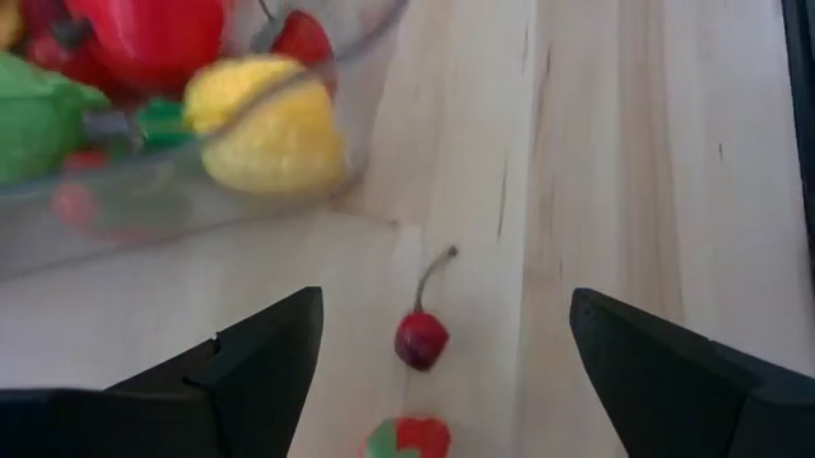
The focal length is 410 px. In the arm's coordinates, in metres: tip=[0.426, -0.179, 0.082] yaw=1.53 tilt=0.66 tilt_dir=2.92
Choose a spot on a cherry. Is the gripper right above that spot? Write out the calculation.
Cherry: at (423, 337)
Going straight down, the gripper lands at: (420, 320)
Error right in the picture ≈ 0.000 m
Error up in the picture ≈ -0.006 m
Picture right, in the arm's axes = (cos(yaw), sin(yaw)) = (cos(1.53), sin(1.53)) = (0.041, 0.999)
Picture up, in the arm's axes = (-sin(yaw), cos(yaw)) = (-0.999, 0.041)
Move = error right · picture right + error up · picture up = 0.000 · (0.041, 0.999) + (-0.006) · (-0.999, 0.041) = (0.006, 0.000) m
Goal = tip + move = (0.426, -0.179) + (0.006, 0.000) = (0.432, -0.179) m
Distance to move = √(0.006² + 0.000²) = 0.006 m
Lined up (within 0.02 m)? 0.006 < 0.02, so yes
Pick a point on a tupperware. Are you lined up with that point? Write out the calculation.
Tupperware: at (191, 223)
Going straight down, the gripper lands at: (420, 320)
Error right in the picture ≈ -0.095 m
Error up in the picture ≈ 0.040 m
Picture right, in the arm's axes = (cos(yaw), sin(yaw)) = (cos(1.53), sin(1.53)) = (0.041, 0.999)
Picture up, in the arm's axes = (-sin(yaw), cos(yaw)) = (-0.999, 0.041)
Move = error right · picture right + error up · picture up = -0.095 · (0.041, 0.999) + 0.040 · (-0.999, 0.041) = (-0.044, -0.093) m
Goal = tip + move = (0.426, -0.179) + (-0.044, -0.093) = (0.382, -0.272) m
Distance to move = √((-0.044)² + (-0.093)²) = 0.103 m
Lined up (within 0.02 m)? 0.103 ≥ 0.02, so no
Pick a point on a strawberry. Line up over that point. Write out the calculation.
Strawberry: at (410, 438)
Going straight down, the gripper lands at: (420, 320)
Error right in the picture ≈ -0.004 m
Error up in the picture ≈ -0.040 m
Picture right, in the arm's axes = (cos(yaw), sin(yaw)) = (cos(1.53), sin(1.53)) = (0.041, 0.999)
Picture up, in the arm's axes = (-sin(yaw), cos(yaw)) = (-0.999, 0.041)
Move = error right · picture right + error up · picture up = -0.004 · (0.041, 0.999) + (-0.040) · (-0.999, 0.041) = (0.040, -0.006) m
Goal = tip + move = (0.426, -0.179) + (0.040, -0.006) = (0.466, -0.185) m
Distance to move = √(0.040² + (-0.006)²) = 0.040 m
Already lined up (within 0.02 m)? 0.040 ≥ 0.02, so no
